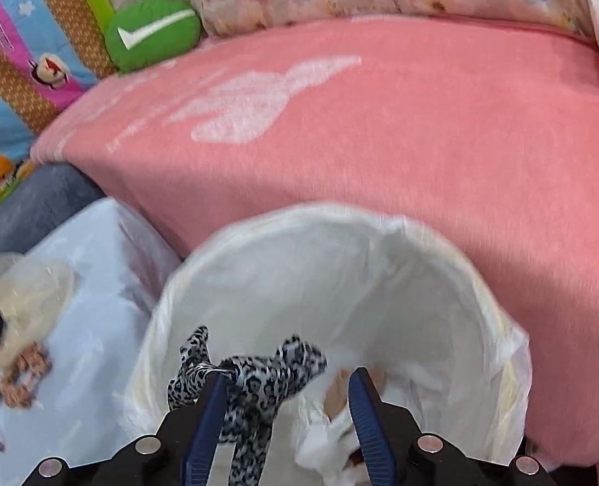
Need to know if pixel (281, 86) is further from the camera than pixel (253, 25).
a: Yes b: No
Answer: b
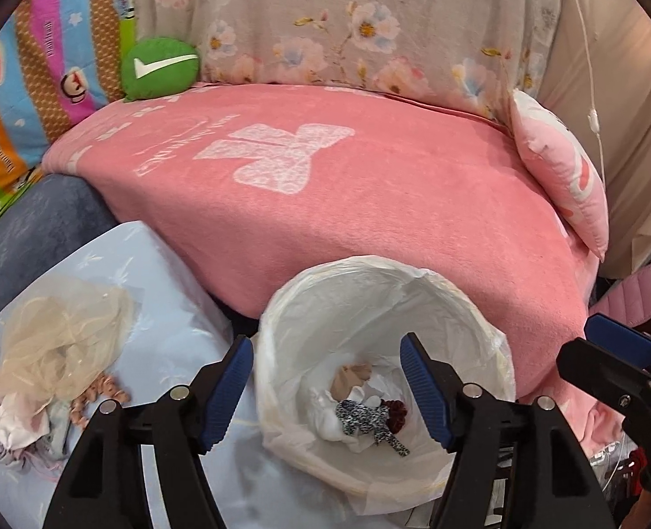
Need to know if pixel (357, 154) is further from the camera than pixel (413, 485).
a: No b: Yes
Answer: b
